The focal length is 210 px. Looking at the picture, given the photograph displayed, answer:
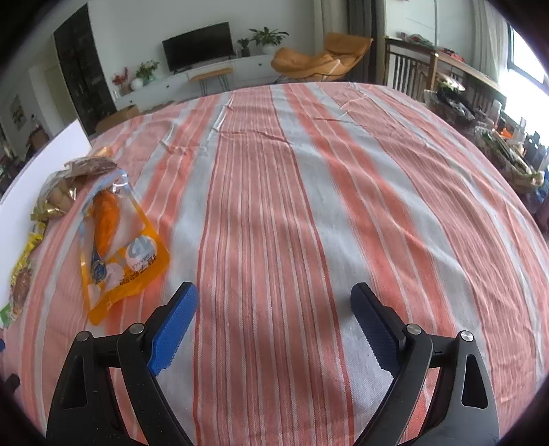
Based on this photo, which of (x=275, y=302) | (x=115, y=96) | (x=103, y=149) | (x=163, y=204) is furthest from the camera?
(x=115, y=96)

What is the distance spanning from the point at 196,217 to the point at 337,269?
118 mm

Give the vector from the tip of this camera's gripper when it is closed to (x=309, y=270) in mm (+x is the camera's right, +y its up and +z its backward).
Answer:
(23, 9, -1)

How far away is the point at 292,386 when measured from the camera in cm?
8.7

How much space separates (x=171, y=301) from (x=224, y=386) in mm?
56

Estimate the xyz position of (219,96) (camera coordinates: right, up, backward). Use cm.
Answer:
(-11.9, 29.6, -40.3)

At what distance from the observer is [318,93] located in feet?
1.158

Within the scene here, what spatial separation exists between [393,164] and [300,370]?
20.6 centimetres

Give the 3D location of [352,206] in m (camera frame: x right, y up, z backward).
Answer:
(0.065, 0.017, -0.160)

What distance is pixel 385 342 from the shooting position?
2.62 inches

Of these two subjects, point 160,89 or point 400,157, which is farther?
point 160,89

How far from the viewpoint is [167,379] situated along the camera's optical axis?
0.091 meters

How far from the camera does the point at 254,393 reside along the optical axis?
86 mm

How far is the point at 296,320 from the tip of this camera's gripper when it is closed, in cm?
2.8

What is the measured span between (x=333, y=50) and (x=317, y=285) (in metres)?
2.312

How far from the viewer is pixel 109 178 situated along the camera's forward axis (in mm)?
243

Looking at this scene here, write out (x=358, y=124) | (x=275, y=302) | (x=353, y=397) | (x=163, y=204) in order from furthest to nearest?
(x=358, y=124) > (x=163, y=204) > (x=275, y=302) > (x=353, y=397)

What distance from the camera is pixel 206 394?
86mm

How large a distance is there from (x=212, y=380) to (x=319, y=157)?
20.9 cm

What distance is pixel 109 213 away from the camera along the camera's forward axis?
169 millimetres

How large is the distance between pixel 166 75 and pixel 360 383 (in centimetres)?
329.3

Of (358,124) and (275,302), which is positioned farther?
(358,124)

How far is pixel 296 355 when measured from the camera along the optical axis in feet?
0.322

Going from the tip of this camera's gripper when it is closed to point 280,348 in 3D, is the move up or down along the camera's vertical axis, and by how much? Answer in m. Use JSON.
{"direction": "down", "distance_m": 0.030}

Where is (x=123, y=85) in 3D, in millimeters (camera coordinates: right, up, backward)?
(-2193, 2087, -2000)

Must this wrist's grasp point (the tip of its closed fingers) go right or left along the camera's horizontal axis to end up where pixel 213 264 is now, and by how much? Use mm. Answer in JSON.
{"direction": "left", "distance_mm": 41}

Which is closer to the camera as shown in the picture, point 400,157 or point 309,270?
point 309,270
